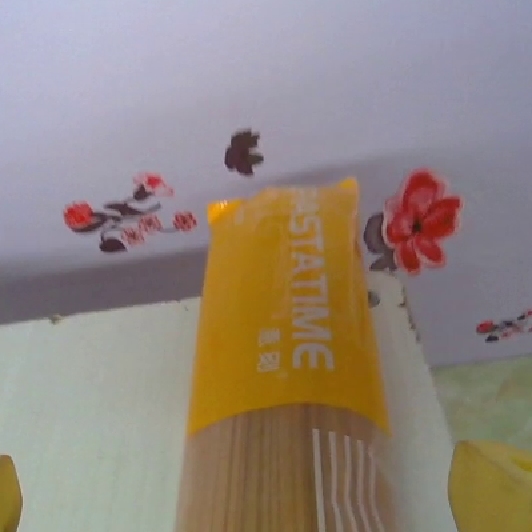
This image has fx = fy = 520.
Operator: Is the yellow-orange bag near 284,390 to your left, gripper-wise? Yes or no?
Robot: No
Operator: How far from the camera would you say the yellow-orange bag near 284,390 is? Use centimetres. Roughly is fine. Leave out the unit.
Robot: 19
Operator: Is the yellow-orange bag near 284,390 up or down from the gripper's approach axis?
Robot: down
